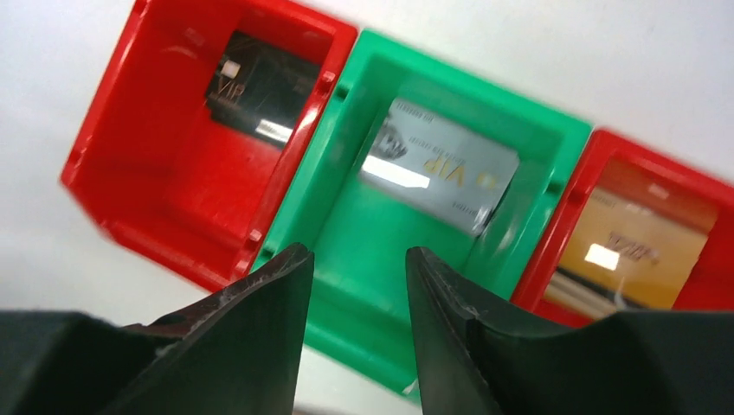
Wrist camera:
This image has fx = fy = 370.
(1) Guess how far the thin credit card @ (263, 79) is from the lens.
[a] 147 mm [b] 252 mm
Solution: b
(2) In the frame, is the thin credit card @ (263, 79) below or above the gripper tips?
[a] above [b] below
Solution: a
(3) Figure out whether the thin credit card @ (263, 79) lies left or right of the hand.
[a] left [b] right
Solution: a
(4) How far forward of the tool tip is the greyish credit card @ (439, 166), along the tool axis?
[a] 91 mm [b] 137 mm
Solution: a
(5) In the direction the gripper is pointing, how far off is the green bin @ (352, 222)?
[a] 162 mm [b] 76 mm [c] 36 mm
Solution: b
